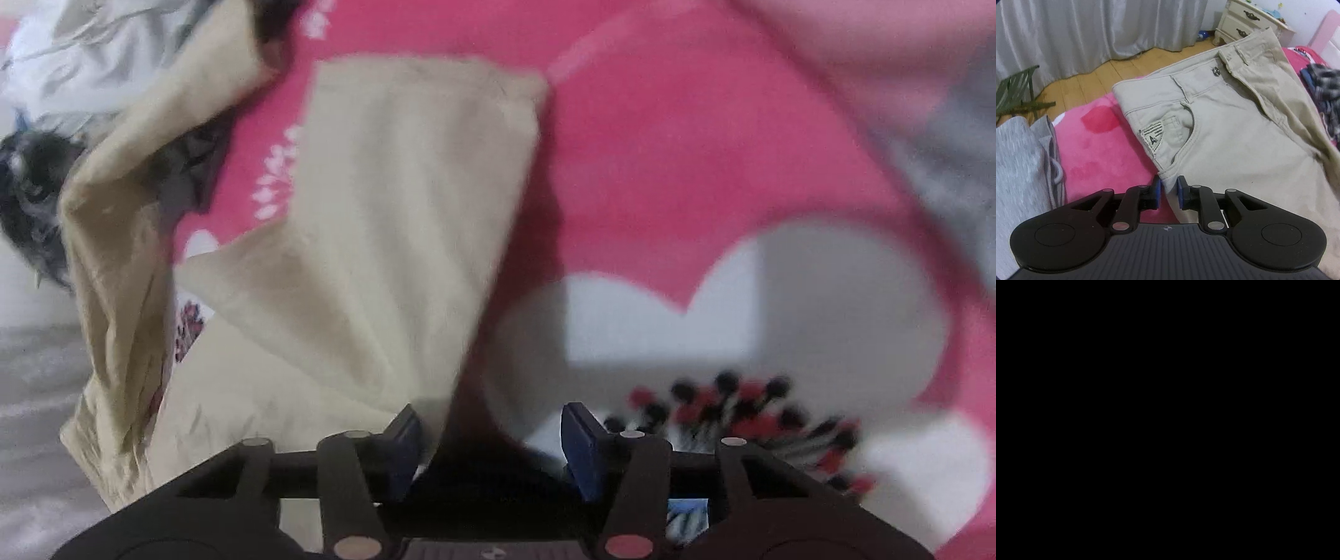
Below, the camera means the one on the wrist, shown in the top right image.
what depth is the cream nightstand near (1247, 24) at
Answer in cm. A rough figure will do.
That's 87 cm.
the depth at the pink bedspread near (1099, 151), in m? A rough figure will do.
It's about 0.16 m away.
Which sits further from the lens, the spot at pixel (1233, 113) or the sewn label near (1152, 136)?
The more distant is the spot at pixel (1233, 113).
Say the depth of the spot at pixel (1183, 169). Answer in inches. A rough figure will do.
6 in from the camera.
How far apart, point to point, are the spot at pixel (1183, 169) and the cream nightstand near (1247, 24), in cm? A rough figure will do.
130 cm
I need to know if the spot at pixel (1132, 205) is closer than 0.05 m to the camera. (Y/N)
N.
